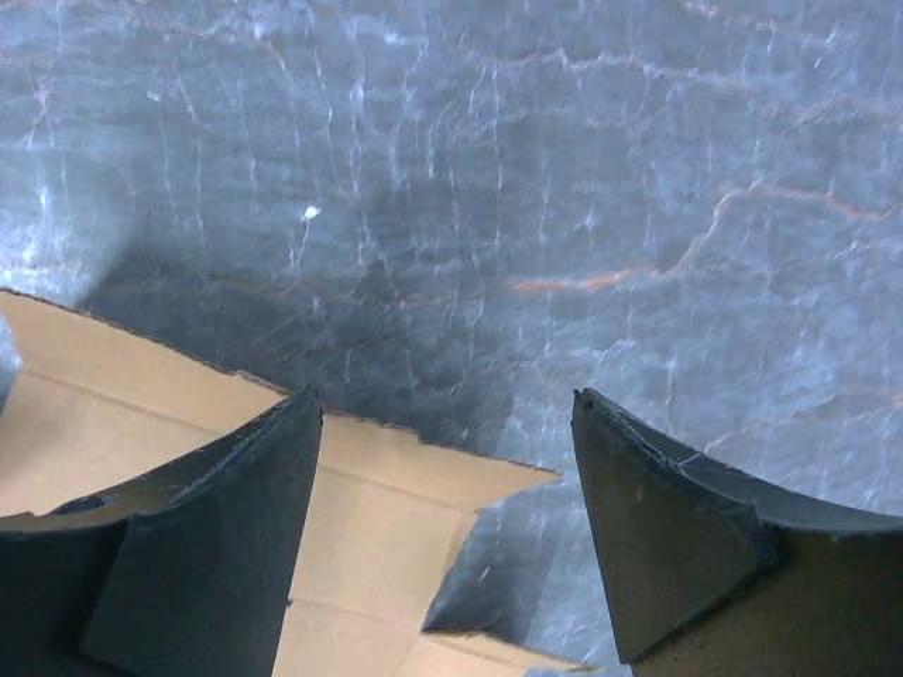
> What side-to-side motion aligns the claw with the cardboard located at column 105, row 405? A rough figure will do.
Left by 12 centimetres.
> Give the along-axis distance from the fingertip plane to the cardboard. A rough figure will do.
2 centimetres.
